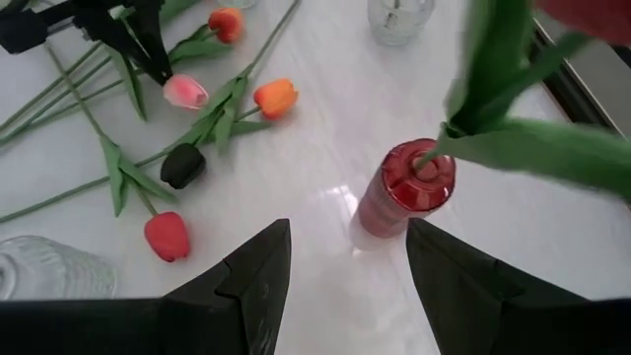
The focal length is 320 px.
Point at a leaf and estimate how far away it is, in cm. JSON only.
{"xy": [132, 82], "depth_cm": 34.9}
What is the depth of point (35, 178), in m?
0.324
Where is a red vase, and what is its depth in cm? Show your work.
Pixel: (406, 192)
Opposite edges: (380, 165), (428, 213)
Size in the image = √((428 − 380)² + (213 − 165)²) = 68 px
Actual size ≈ 4.5 cm
Depth = focal length × actual size / size in the image = 320 × 4.5 / 68 = 21.2 cm
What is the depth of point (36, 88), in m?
0.361
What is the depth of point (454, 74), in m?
0.377
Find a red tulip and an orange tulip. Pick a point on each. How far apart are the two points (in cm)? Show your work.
Red tulip: pixel (165, 228), depth ≈ 28.1 cm
Orange tulip: pixel (277, 94), depth ≈ 32.8 cm
Gap across the image ≈ 16.0 cm
Depth gap = 32.8 − 28.1 = 4.7 cm
Distance = √(gap across the image² + depth gap²) = √(16.0² + 4.7²) = 16.7 cm
